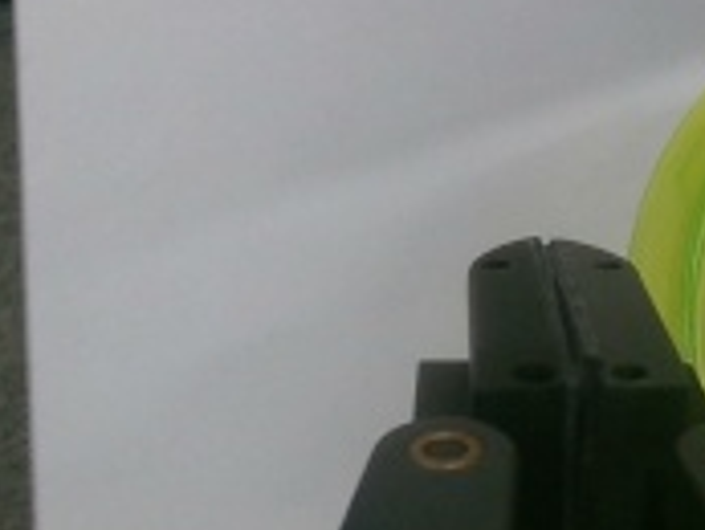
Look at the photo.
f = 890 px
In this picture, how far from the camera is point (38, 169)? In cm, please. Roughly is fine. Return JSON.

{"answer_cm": 22}

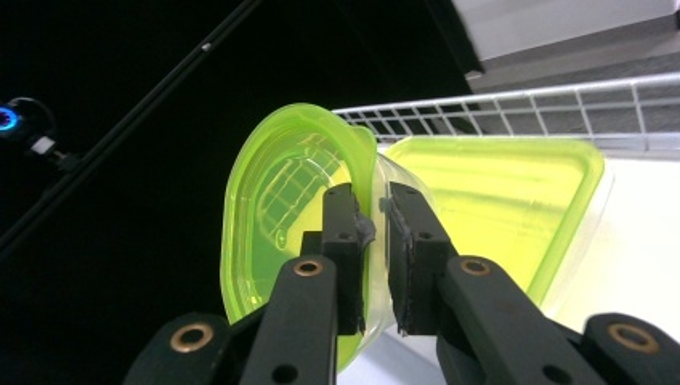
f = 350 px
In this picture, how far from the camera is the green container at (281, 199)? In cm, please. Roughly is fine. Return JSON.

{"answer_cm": 19}

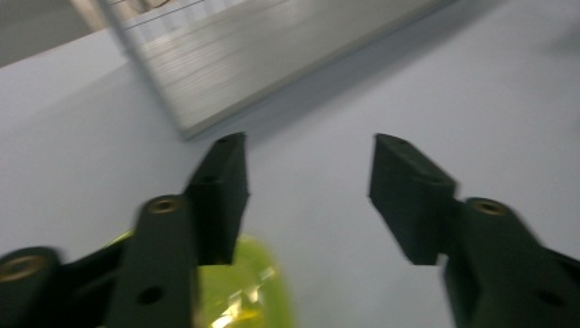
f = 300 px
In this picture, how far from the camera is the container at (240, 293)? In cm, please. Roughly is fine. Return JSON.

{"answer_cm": 18}

